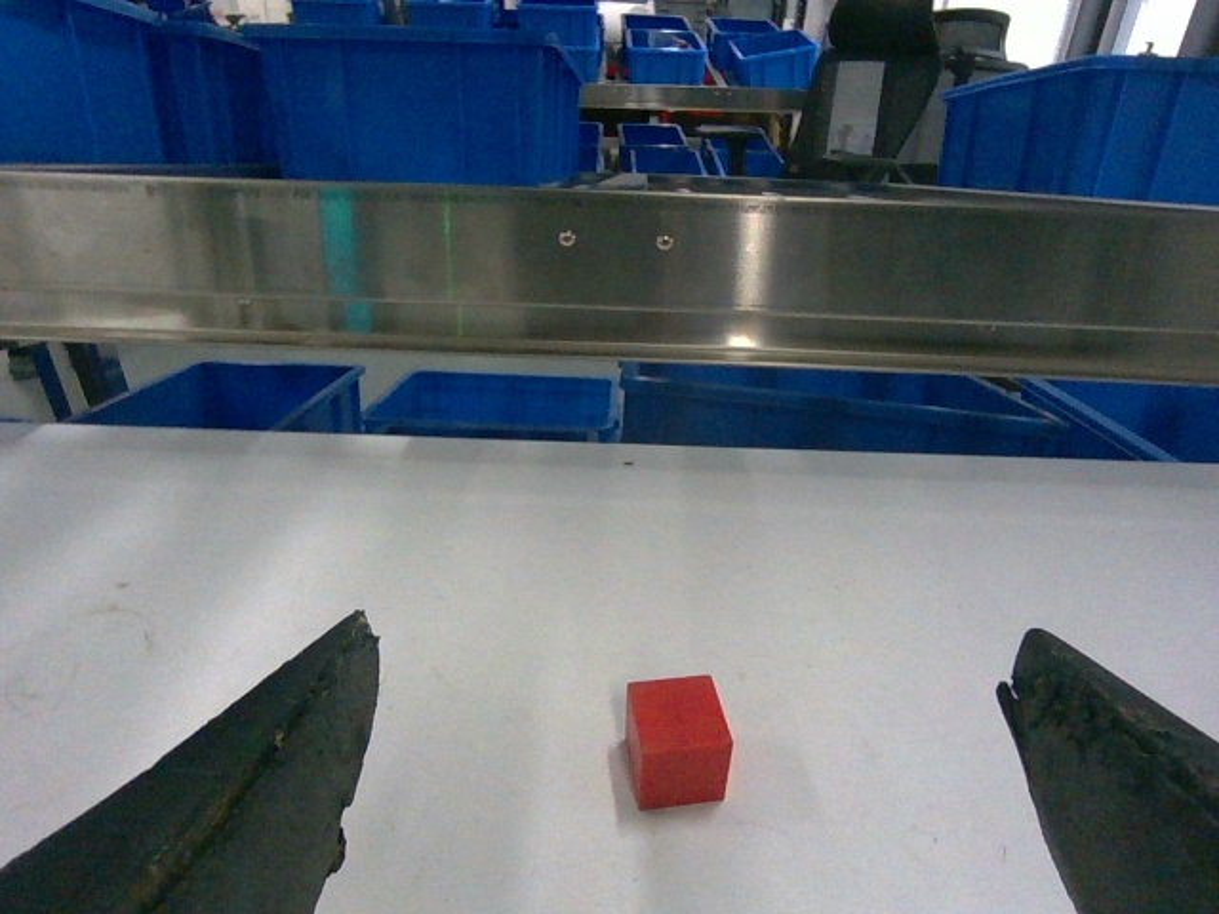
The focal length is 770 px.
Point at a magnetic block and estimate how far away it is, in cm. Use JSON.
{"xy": [680, 739], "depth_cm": 28.5}
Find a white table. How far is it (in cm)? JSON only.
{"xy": [915, 553], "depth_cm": 45.6}
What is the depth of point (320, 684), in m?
0.08
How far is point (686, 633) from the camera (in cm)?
38.8
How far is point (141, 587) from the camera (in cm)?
40.3
